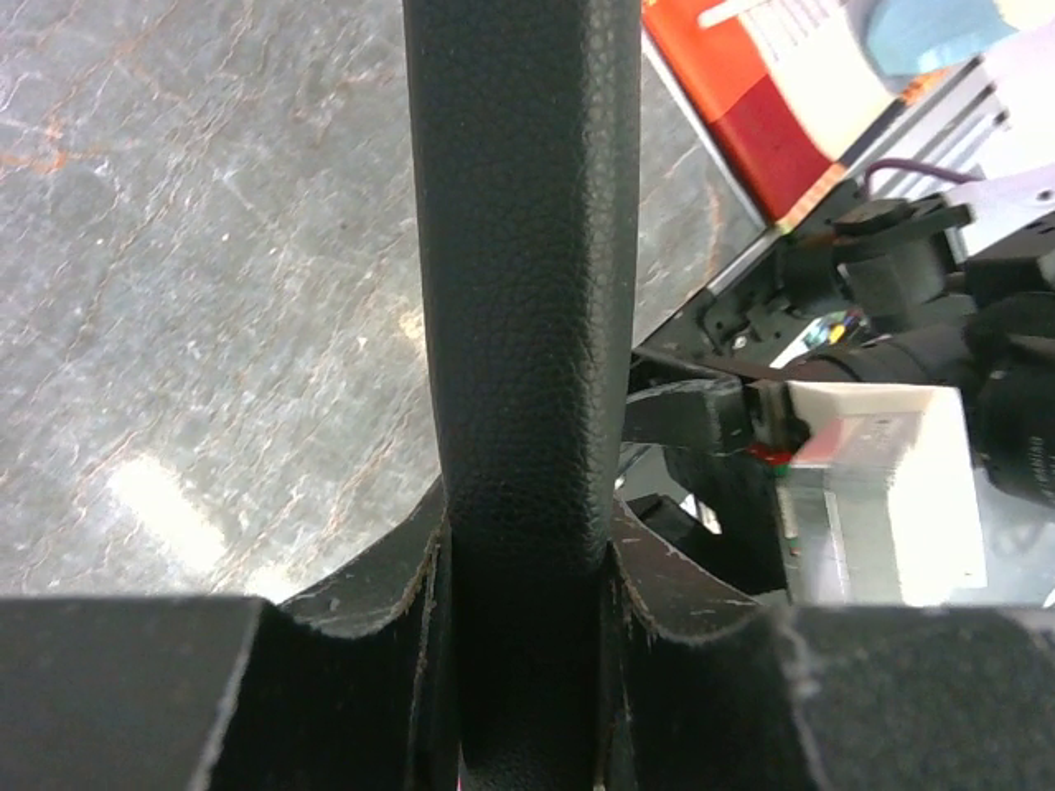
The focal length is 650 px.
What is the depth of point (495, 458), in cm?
9.1
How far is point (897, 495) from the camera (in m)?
0.130
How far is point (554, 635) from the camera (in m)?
0.096
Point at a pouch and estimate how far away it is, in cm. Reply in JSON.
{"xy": [520, 313], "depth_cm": 8.4}
